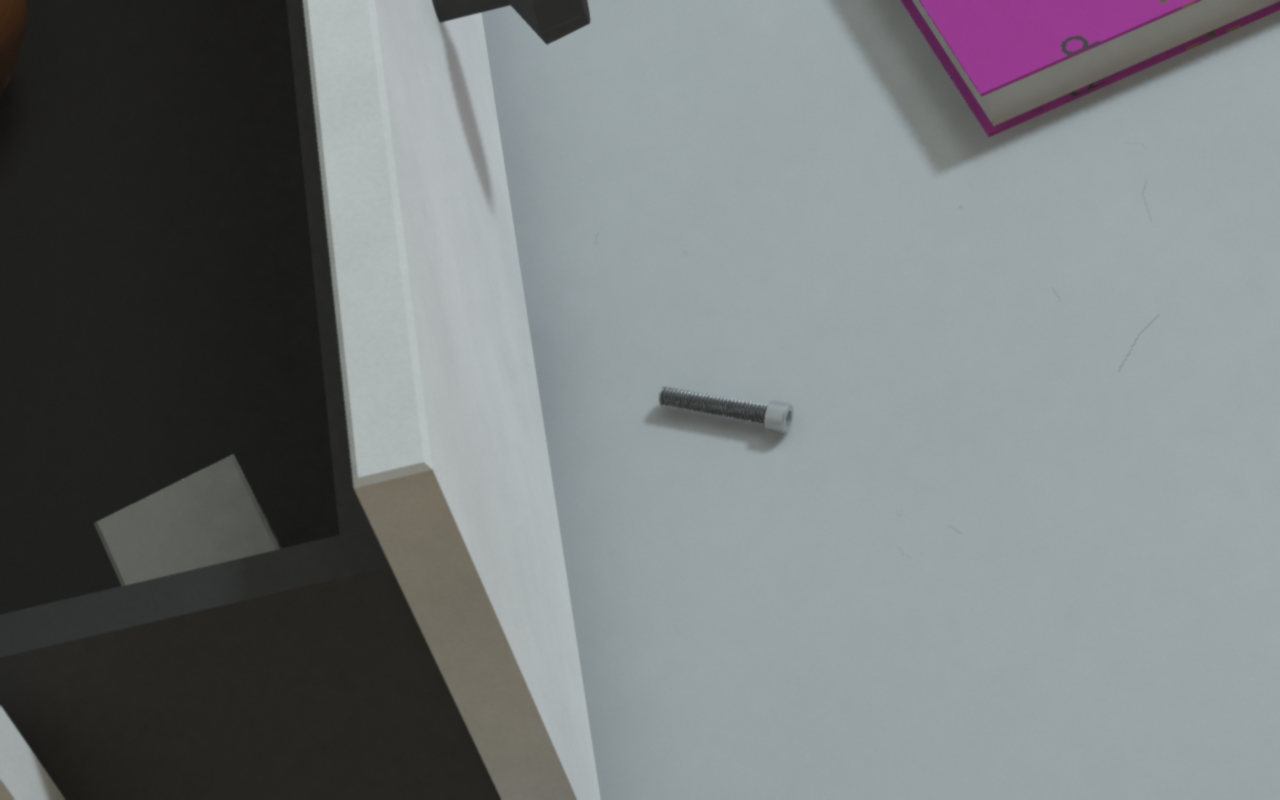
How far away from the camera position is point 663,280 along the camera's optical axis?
67.9 centimetres

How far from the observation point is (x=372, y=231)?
50.8cm

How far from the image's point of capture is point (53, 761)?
1.736 ft

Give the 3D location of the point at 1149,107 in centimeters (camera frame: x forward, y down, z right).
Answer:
(68.0, -6.1, 10.6)

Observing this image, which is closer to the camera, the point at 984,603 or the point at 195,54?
the point at 984,603

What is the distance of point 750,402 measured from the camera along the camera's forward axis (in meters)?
0.65

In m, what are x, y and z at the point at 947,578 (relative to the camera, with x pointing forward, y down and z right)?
(0.622, 0.034, 0.058)

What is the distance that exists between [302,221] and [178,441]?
0.06 meters

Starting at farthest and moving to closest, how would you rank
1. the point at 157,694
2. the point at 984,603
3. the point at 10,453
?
the point at 10,453, the point at 984,603, the point at 157,694

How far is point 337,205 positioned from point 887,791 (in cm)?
16.2

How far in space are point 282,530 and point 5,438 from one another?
0.07m

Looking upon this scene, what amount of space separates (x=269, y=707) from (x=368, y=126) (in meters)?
0.09

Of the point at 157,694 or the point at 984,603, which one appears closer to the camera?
the point at 157,694

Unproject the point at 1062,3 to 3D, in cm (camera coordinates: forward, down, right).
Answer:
(68.3, -8.3, 8.8)

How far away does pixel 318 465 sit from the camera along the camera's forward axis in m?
0.65

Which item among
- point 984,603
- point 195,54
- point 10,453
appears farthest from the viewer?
point 195,54

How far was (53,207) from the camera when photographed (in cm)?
70.4

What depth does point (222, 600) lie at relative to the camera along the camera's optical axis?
0.50m

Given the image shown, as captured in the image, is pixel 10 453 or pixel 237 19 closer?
pixel 10 453

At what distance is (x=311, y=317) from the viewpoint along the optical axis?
67.0 cm

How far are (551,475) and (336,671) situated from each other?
0.403 ft

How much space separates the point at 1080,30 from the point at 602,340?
118 mm

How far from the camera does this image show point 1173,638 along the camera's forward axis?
604 mm
